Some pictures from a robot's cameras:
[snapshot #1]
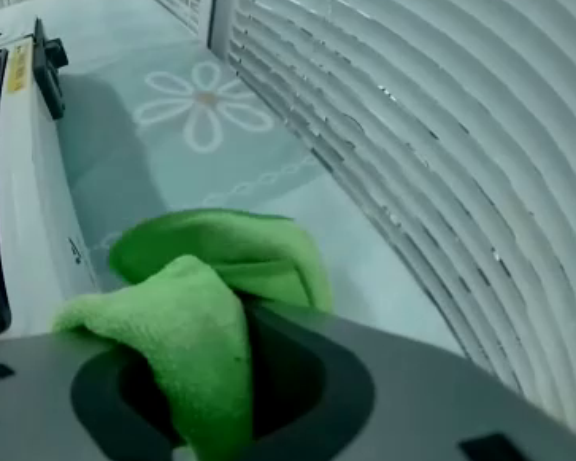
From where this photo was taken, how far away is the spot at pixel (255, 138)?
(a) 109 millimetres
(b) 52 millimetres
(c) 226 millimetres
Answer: (c) 226 millimetres
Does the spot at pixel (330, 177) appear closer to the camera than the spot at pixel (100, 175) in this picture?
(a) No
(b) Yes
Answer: (a) No
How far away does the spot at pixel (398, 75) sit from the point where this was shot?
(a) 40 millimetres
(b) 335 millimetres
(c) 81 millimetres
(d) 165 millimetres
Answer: (d) 165 millimetres
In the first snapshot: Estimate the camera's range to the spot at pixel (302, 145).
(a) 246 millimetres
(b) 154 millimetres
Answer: (a) 246 millimetres
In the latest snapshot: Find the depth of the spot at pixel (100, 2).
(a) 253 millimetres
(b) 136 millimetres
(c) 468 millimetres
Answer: (a) 253 millimetres
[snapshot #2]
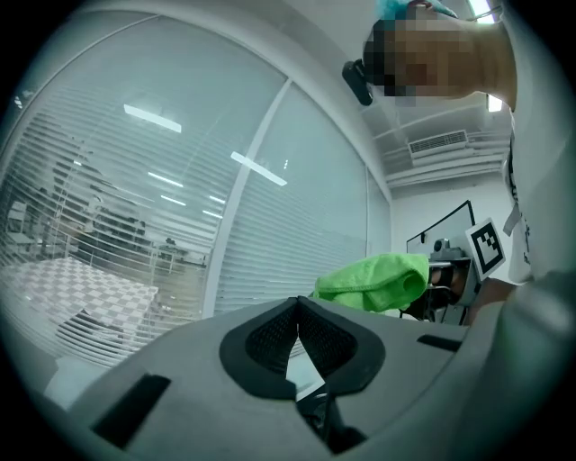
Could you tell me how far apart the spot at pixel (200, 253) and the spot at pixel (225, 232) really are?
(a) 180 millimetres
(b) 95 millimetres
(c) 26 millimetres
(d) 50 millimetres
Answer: (b) 95 millimetres
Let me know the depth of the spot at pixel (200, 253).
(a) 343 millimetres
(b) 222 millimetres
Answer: (a) 343 millimetres
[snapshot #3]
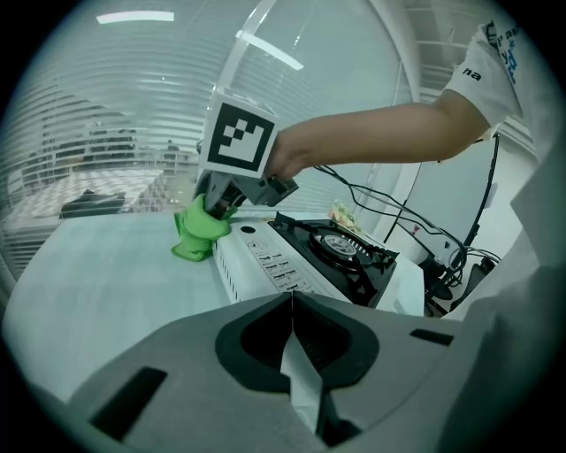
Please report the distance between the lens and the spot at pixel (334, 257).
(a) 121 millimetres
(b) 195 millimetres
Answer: (b) 195 millimetres
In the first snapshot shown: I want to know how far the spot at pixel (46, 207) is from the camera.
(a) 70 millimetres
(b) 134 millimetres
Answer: (a) 70 millimetres
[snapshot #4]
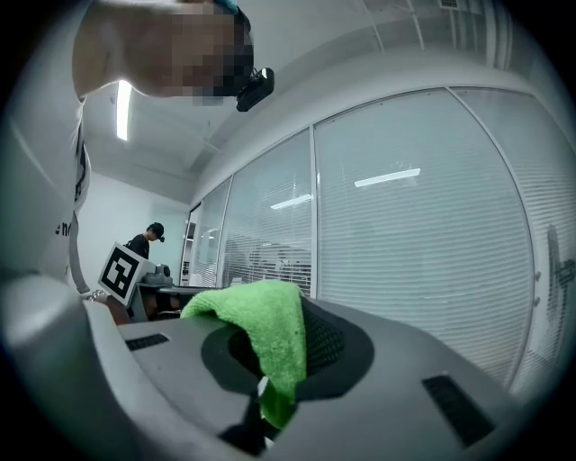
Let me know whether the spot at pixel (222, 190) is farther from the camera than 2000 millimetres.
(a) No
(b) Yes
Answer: (a) No
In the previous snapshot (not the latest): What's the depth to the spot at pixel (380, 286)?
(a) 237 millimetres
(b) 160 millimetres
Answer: (b) 160 millimetres
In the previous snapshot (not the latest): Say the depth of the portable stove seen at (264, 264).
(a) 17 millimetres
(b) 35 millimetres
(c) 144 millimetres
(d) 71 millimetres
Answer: (c) 144 millimetres
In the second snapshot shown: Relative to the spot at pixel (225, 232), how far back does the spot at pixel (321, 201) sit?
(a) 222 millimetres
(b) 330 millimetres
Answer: (b) 330 millimetres
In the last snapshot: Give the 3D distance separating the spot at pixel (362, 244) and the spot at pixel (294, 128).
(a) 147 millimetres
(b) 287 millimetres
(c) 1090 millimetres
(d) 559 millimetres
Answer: (c) 1090 millimetres
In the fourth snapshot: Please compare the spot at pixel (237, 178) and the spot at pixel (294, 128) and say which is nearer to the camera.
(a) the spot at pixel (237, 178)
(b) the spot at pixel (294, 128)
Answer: (b) the spot at pixel (294, 128)
